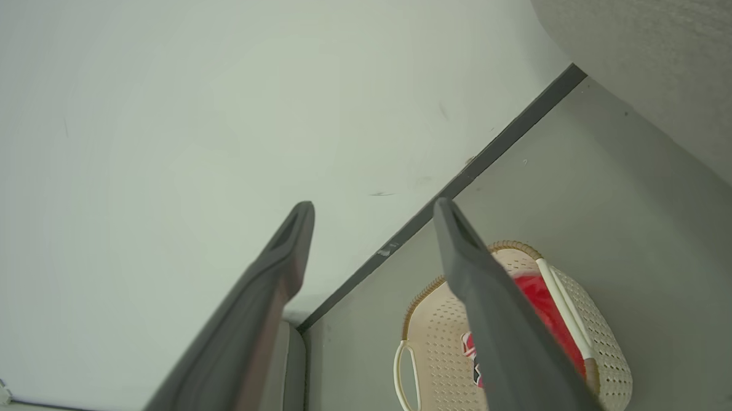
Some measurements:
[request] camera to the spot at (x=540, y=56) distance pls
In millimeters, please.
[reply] 490
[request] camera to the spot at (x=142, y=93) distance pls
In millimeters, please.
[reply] 491
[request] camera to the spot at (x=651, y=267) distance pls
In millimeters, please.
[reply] 369
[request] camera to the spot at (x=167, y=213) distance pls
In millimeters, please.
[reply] 732
